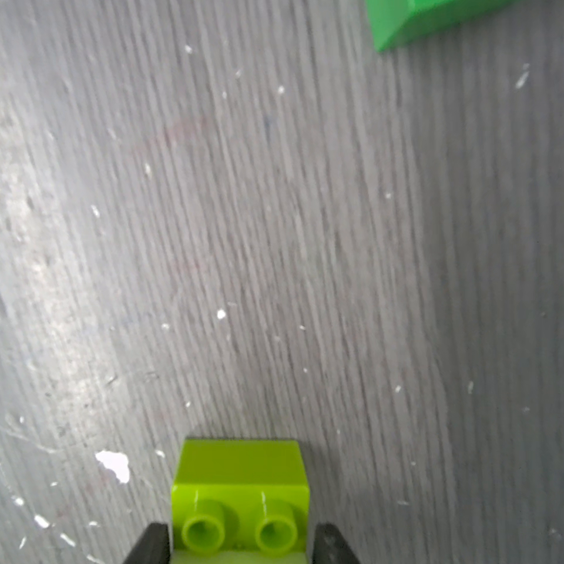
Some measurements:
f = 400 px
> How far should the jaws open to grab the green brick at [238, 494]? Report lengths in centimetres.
About 3.0 cm
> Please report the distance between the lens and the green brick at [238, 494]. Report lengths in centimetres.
About 8.5 cm
